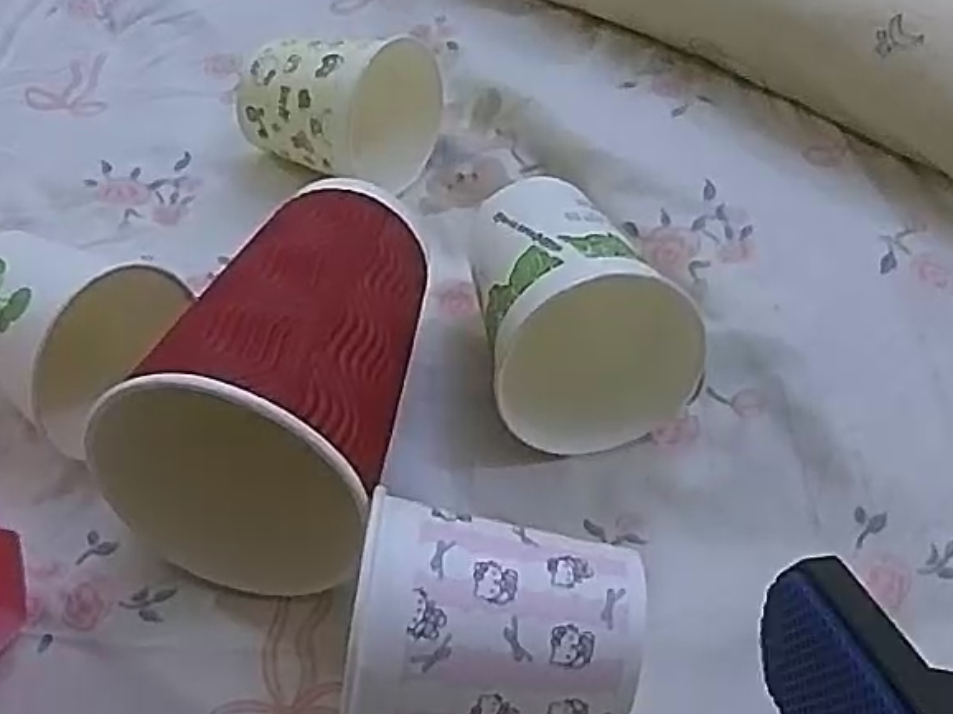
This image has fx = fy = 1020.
I'm curious how wide the big red cup at x=236, y=452 is. Measure in mm. 72 millimetres, roughly.
How much length does the big red cup at x=236, y=452 have in mm? around 133 millimetres
Depth reading at the big red cup at x=236, y=452 in mm? Maybe 271 millimetres.
